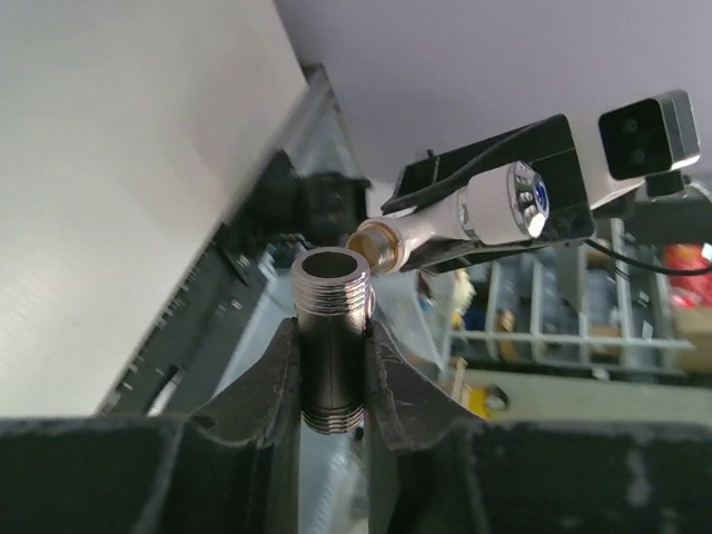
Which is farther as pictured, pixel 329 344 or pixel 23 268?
pixel 23 268

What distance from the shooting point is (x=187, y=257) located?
51.1 cm

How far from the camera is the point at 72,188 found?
39.1cm

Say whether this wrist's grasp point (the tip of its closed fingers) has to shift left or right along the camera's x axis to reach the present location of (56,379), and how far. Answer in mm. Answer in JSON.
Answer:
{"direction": "left", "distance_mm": 236}

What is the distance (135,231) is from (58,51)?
0.161 metres

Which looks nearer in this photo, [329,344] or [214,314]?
[329,344]

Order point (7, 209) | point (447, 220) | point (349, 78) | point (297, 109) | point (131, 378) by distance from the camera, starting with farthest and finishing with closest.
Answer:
point (349, 78) > point (297, 109) > point (131, 378) > point (7, 209) > point (447, 220)

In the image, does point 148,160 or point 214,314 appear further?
point 214,314

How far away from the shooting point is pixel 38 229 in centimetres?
36.5

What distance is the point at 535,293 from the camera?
14.744ft

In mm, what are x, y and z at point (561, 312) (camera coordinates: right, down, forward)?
(1865, 411, 4400)

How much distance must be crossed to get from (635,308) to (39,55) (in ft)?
15.201

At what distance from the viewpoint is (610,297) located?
13.889 feet

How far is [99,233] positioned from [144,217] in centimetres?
5.3

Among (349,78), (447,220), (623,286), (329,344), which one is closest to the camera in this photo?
(329,344)

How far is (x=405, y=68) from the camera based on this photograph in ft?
2.509

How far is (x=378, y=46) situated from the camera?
746 mm

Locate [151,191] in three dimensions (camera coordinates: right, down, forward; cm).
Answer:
(-20.3, -7.5, 46.7)

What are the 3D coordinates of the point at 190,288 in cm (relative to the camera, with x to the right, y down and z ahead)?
(-17.9, 2.4, 51.2)

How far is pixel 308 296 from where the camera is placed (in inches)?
4.45

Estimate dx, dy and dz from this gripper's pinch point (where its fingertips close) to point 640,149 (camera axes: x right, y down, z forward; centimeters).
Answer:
(16.6, -8.4, 12.3)

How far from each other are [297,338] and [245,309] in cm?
49.6

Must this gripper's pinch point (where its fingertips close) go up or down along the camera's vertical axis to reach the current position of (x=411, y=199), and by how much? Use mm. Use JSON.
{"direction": "up", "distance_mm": 53}

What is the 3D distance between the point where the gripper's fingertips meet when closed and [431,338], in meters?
0.912

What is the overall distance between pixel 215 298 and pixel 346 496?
511 millimetres

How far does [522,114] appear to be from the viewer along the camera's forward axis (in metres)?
0.771

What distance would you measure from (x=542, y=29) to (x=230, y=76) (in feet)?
1.424
